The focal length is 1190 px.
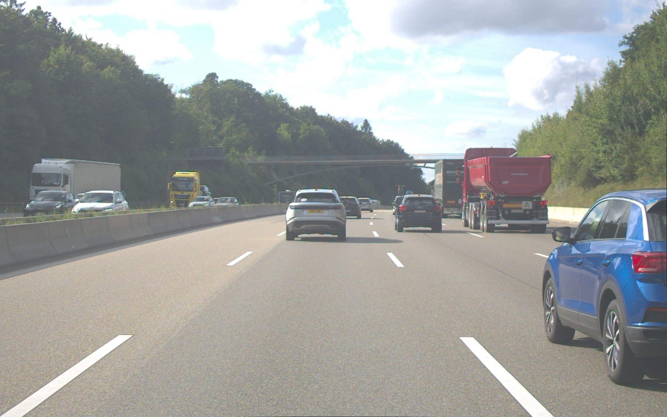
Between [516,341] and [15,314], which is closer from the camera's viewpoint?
[516,341]

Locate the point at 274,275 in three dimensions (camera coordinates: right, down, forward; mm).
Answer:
(-1024, 1283, 21677)

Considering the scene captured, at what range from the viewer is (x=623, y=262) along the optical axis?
367 inches

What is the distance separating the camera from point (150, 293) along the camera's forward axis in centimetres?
1765

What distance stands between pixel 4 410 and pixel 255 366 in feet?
9.02

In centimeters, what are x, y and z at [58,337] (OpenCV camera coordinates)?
(-280, 136, 1221)

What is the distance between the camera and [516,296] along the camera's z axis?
1762cm

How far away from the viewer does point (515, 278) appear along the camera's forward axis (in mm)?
20995

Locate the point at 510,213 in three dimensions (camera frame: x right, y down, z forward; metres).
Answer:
(6.93, 0.35, 46.08)

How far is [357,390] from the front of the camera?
9268mm

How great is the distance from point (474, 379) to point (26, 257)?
16.1 meters

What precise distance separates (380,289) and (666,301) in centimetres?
1093

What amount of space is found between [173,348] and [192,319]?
2539mm

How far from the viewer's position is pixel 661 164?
241ft

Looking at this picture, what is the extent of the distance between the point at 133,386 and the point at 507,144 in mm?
46818

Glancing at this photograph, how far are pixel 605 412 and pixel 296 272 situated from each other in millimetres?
14405

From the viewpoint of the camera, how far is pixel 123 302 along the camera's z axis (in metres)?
16.2

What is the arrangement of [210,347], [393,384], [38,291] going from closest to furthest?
[393,384] < [210,347] < [38,291]

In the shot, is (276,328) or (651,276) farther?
(276,328)

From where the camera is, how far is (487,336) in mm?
12734

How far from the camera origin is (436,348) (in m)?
11.6

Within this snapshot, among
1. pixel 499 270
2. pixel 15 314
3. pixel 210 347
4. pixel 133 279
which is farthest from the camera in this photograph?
pixel 499 270

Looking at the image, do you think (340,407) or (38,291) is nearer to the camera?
(340,407)
